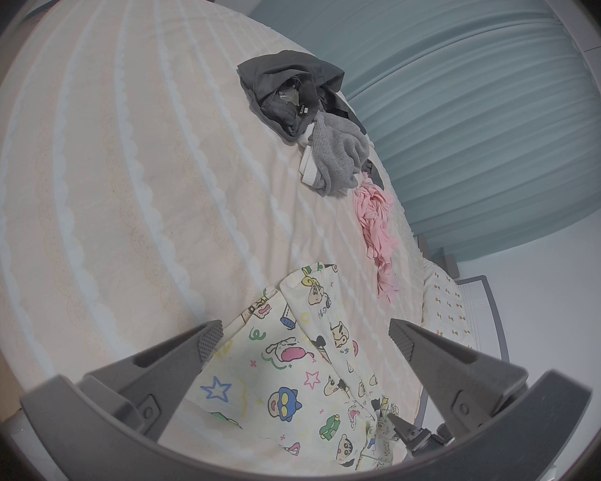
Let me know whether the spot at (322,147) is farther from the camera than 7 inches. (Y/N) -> Y
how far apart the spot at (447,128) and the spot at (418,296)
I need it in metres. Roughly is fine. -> Close to 1.19 metres.
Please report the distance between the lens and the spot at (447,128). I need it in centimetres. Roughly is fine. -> 89 centimetres.
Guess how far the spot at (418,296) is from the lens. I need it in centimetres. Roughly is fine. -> Somewhere near 74 centimetres.
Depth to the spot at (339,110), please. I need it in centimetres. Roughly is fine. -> 38 centimetres, roughly.
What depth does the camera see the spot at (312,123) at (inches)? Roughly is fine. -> It's about 12 inches away.
